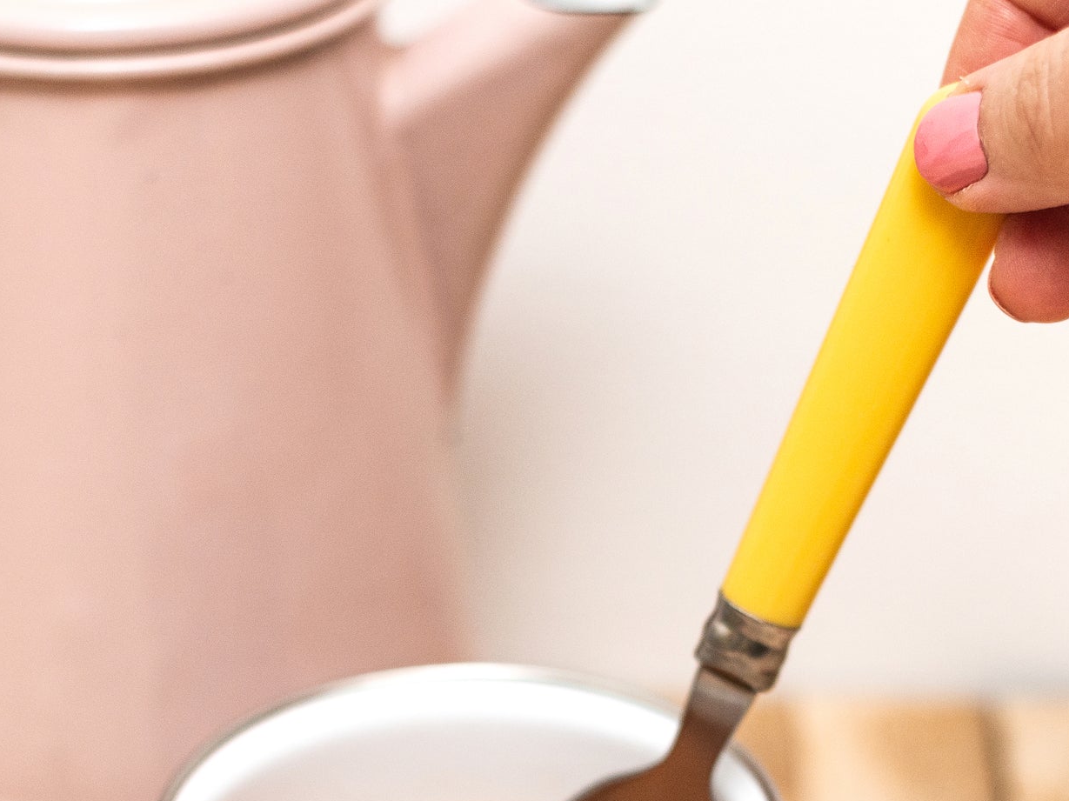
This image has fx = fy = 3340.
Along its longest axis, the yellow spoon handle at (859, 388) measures seven centimetres.
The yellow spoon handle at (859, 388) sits forty-three centimetres from the camera.
